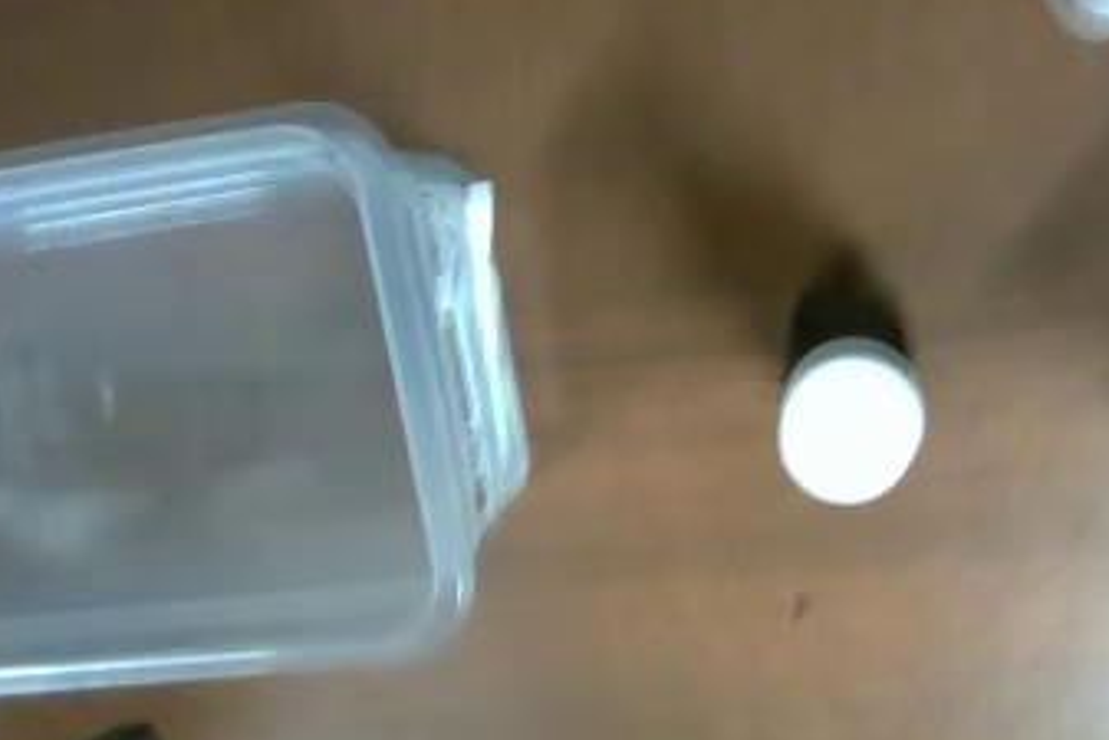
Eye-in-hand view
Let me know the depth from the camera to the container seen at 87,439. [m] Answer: The depth of the container seen at 87,439 is 0.381 m.
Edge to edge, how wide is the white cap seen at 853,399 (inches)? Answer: To fit around the white cap seen at 853,399, the fingers should spread 1.2 in.
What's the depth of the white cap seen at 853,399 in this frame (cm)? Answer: The depth of the white cap seen at 853,399 is 22.5 cm.
